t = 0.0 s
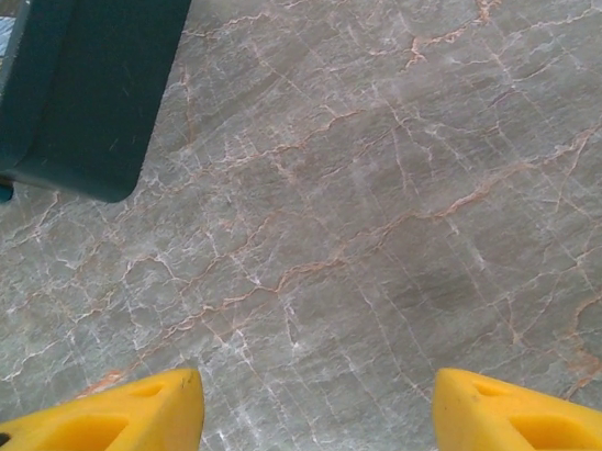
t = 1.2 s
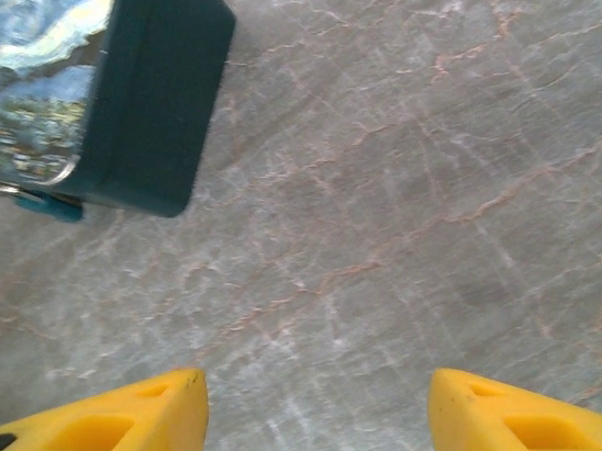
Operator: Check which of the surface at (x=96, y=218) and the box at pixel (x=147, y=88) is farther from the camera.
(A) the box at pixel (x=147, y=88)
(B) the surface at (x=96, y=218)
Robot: (B)
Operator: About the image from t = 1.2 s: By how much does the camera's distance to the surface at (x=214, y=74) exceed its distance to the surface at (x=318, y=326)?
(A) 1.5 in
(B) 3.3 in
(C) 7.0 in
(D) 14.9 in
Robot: (A)
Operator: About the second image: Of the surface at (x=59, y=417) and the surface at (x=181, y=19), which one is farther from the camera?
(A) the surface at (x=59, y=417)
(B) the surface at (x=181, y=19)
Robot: (B)
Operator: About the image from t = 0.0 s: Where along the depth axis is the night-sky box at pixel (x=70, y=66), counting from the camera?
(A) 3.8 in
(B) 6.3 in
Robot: (B)
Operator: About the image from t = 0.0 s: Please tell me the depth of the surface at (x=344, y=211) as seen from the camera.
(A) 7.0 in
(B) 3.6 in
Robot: (A)
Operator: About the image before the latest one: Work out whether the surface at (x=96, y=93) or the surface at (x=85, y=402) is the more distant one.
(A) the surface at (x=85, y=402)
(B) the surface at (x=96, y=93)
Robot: (B)
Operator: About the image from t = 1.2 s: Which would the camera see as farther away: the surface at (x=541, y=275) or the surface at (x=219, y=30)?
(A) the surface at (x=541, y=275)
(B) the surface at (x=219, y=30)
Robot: (B)
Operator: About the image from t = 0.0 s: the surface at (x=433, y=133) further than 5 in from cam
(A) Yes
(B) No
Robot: (A)
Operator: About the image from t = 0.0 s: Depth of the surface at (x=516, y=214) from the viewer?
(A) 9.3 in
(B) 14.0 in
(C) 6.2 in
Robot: (C)
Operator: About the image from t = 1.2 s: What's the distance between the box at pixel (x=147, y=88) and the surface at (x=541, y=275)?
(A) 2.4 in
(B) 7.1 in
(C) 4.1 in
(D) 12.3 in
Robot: (B)
